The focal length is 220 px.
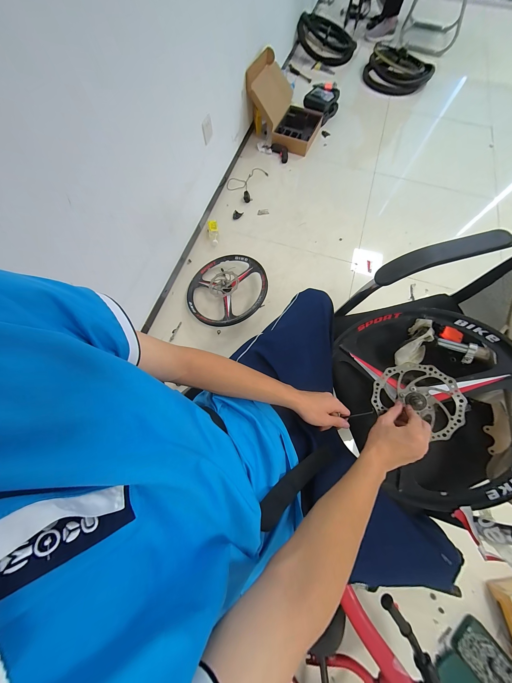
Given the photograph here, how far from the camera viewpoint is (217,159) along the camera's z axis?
4.489ft

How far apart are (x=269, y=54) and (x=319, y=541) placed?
2458mm

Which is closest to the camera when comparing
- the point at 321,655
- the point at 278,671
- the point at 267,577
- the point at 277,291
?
the point at 278,671

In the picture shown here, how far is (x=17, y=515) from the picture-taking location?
0.433ft

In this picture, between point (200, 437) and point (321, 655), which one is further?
point (321, 655)

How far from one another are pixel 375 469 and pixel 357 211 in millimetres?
1558

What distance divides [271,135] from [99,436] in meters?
2.092

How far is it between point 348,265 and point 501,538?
3.788 feet

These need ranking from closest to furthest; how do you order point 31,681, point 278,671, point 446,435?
point 31,681, point 278,671, point 446,435

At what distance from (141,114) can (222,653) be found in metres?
0.826

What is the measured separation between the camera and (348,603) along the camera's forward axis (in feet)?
2.269

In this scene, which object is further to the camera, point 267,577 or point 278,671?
point 267,577

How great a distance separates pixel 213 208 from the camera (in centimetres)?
134.2

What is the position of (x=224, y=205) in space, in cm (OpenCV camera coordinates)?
(-19.3, -84.2, 134.2)

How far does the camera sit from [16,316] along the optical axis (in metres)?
0.169

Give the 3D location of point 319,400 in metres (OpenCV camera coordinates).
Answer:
(0.129, 0.121, 0.443)

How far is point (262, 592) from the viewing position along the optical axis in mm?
225

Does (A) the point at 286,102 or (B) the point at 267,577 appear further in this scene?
(A) the point at 286,102

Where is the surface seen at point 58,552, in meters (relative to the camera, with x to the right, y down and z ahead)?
(-0.132, 0.140, 0.145)

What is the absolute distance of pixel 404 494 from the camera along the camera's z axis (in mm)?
458

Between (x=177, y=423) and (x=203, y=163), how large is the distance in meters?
1.541

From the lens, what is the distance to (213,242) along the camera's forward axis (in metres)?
1.246

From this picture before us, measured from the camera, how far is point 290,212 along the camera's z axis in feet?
4.495
